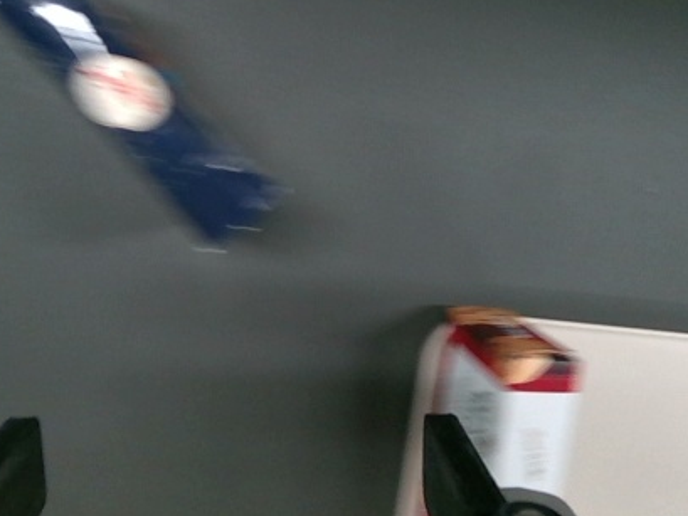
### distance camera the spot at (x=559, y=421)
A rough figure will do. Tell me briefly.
In camera coordinates, the spot at (x=559, y=421) has a depth of 35 centimetres.

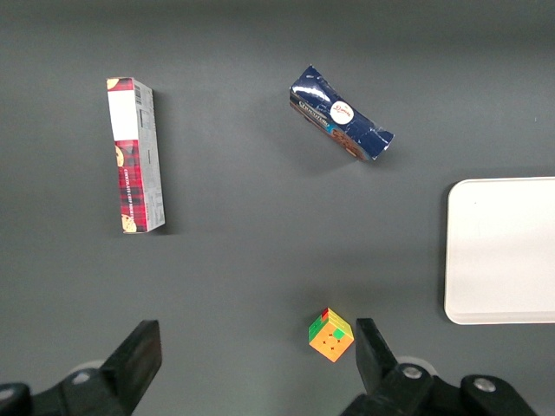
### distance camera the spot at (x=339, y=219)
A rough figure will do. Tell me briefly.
In camera coordinates, the spot at (x=339, y=219) has a depth of 61 centimetres.

